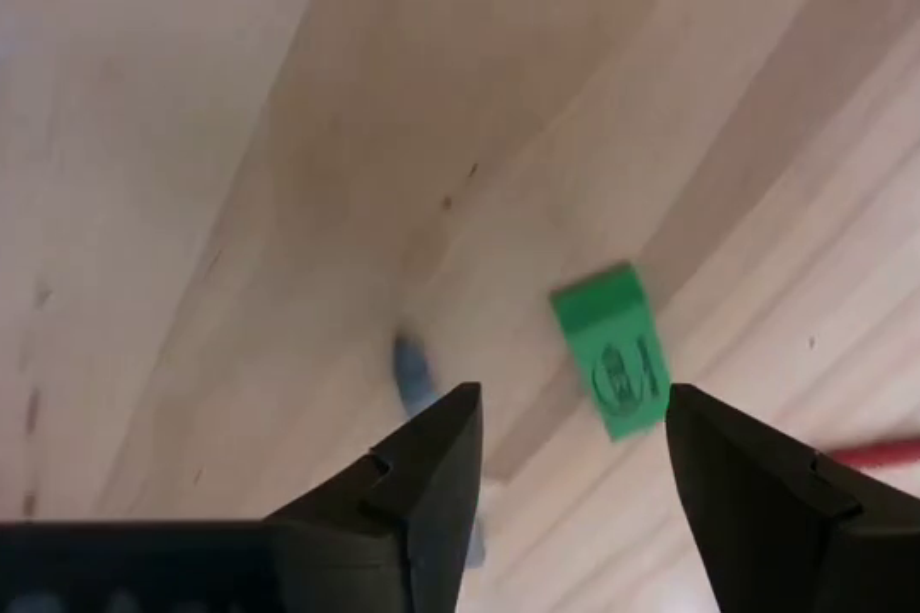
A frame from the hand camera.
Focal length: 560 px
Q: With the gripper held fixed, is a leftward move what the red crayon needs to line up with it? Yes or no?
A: yes
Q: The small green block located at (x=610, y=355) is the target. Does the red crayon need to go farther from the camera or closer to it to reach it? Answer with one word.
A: closer
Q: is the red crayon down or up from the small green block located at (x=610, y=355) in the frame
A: down
